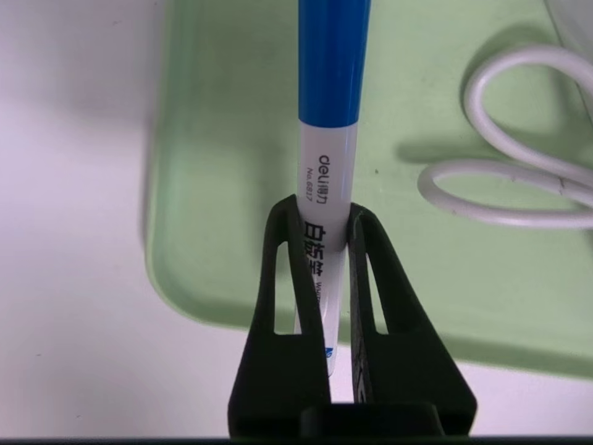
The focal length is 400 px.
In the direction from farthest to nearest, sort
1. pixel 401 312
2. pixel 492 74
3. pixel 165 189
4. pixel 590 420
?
1. pixel 590 420
2. pixel 165 189
3. pixel 492 74
4. pixel 401 312

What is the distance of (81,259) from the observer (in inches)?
7.22

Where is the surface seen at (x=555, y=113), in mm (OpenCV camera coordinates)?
(104, -44, 160)

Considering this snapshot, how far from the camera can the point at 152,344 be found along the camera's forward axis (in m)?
0.210

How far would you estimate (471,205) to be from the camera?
0.144m

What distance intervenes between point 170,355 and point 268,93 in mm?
149

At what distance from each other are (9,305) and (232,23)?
0.173 m

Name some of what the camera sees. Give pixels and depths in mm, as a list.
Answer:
- marker (328,155): 121 mm

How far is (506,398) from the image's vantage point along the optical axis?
0.797ft

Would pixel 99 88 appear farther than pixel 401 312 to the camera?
Yes

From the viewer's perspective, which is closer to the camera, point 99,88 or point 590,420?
point 99,88

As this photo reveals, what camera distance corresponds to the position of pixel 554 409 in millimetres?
250

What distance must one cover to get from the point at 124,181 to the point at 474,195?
0.497ft

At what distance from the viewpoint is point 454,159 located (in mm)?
167

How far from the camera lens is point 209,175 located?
6.52 inches

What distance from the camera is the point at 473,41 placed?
14.7 cm

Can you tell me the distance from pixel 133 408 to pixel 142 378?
0.027 m

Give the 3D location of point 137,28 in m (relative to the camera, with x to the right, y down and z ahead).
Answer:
(-0.057, -0.069, 0.140)
